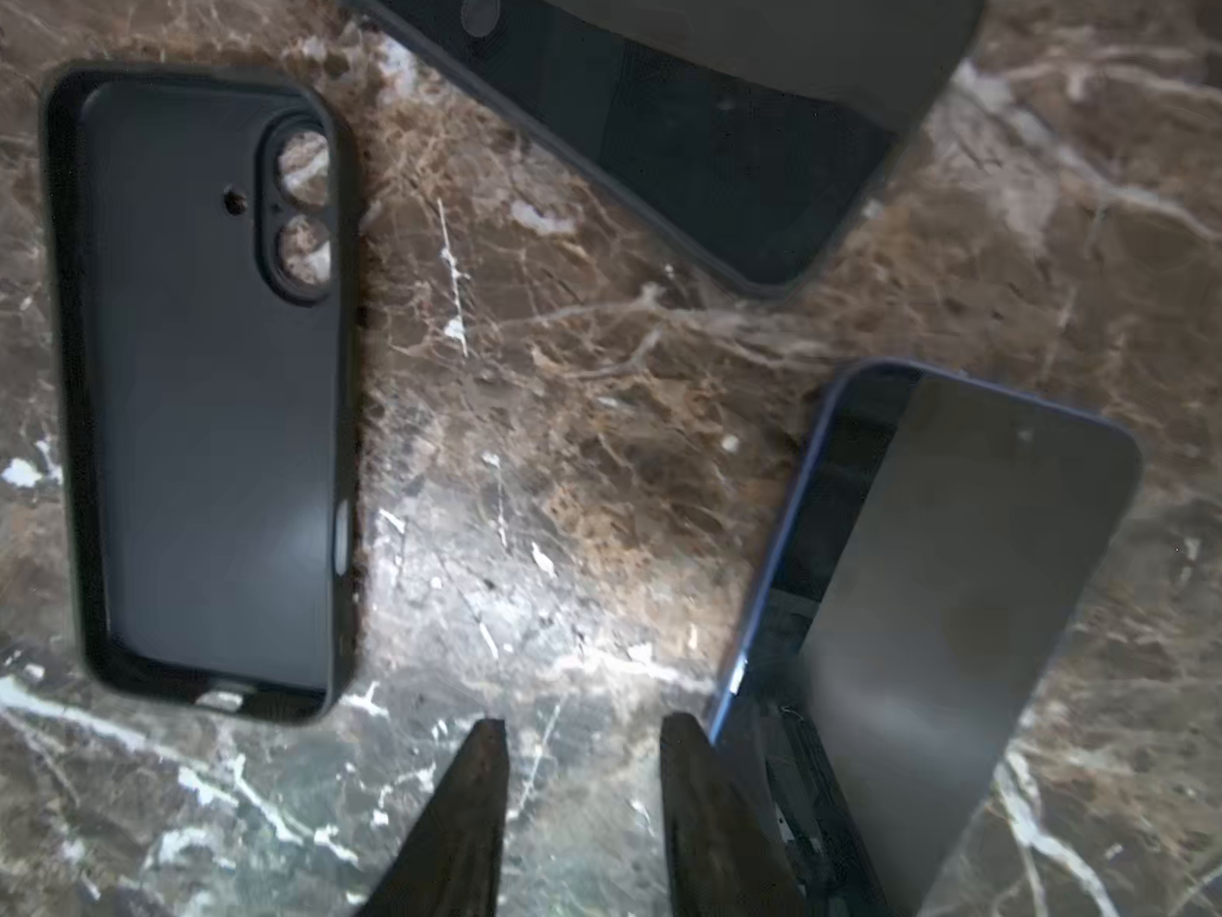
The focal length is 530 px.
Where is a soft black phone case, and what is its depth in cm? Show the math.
Pixel: (203, 350)
Endpoints: (195, 702), (199, 70)
Apparent span = √((199 − 195)² + (702 − 70)²) = 632 px
Physical span ≈ 15.4 cm
Depth = focal length × physical span ÷ apparent span = 530 × 15.4 ÷ 632 = 12.9 cm
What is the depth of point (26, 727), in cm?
16.1
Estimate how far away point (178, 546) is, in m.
0.145
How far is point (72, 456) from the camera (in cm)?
13.7
